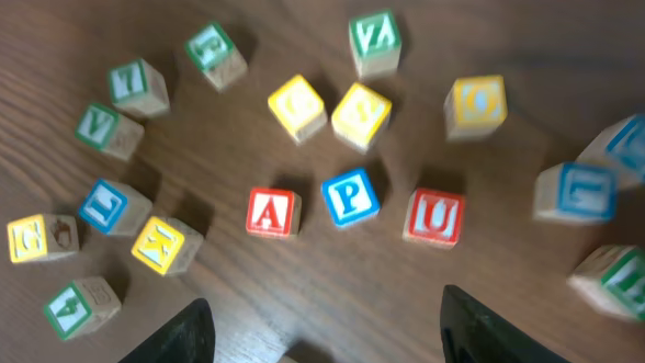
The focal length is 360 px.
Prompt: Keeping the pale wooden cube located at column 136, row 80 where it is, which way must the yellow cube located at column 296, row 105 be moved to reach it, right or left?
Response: Left.

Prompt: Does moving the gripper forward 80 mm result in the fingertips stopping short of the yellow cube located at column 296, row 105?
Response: Yes.

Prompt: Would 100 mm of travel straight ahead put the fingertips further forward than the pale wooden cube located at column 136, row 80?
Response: No.

